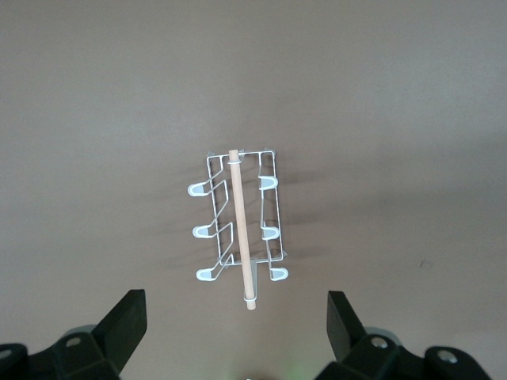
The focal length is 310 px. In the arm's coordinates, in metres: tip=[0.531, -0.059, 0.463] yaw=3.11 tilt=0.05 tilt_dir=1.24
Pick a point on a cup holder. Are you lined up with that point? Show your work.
Cup holder: at (270, 233)
Going straight down, the gripper lands at: (254, 192)
Offset right in the picture ≈ 0.027 m
Offset up in the picture ≈ -0.043 m
Picture right, in the arm's axes = (cos(yaw), sin(yaw)) = (cos(3.11), sin(3.11)) = (-1.000, 0.032)
Picture up, in the arm's axes = (-sin(yaw), cos(yaw)) = (-0.032, -1.000)
Move = offset right · picture right + offset up · picture up = 0.027 · (-1.000, 0.032) + (-0.043) · (-0.032, -1.000) = (-0.026, 0.044) m
Target = tip + move = (0.531, -0.059) + (-0.026, 0.044) = (0.505, -0.015) m
Length of the move = √((-0.026)² + 0.044²) = 0.051 m
Lined up (within 0.02 m)? 0.051 ≥ 0.02, so no
